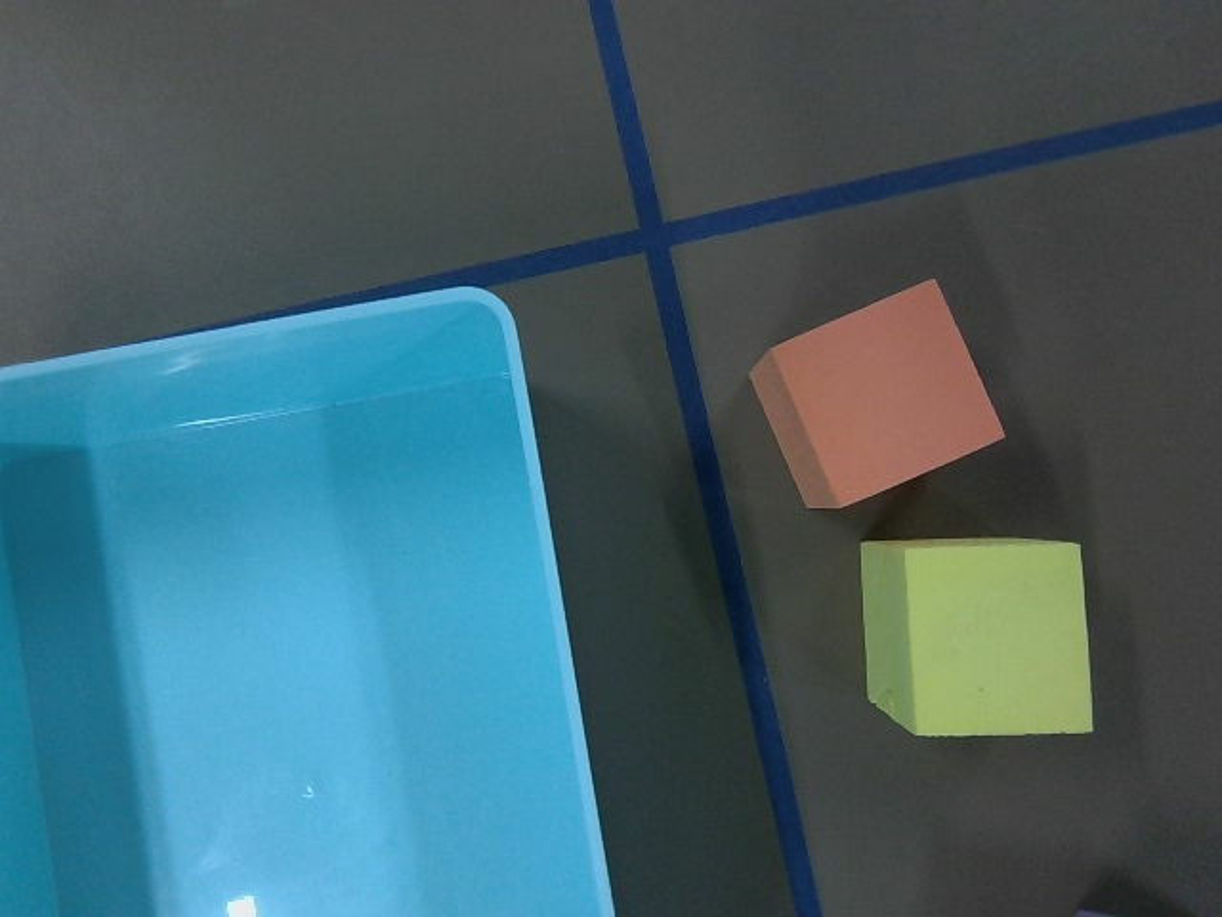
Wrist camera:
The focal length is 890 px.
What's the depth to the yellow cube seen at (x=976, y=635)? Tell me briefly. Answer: It's 30.0 cm away.
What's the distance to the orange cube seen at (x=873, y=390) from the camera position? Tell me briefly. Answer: Approximately 30.5 cm.
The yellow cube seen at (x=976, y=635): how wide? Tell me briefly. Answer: About 7.8 cm.
